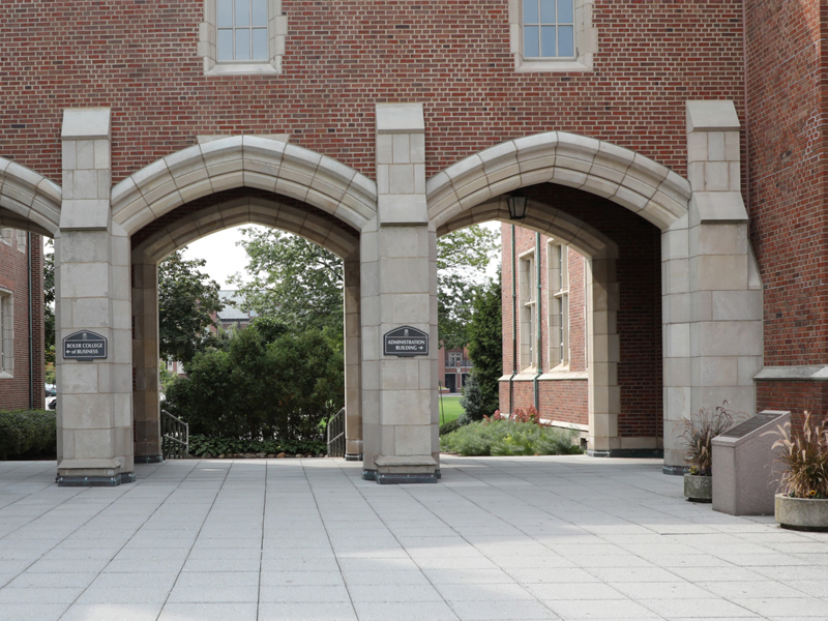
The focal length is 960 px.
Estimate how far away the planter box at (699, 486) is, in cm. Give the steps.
Edges: (697, 474), (697, 501)
Physical size ≈ 28.1 cm
Size in the image = 501 - 474 = 27 px
Distance = focal length * physical size / size in the image = 960 * 28.1 / 27 = 999.1 cm
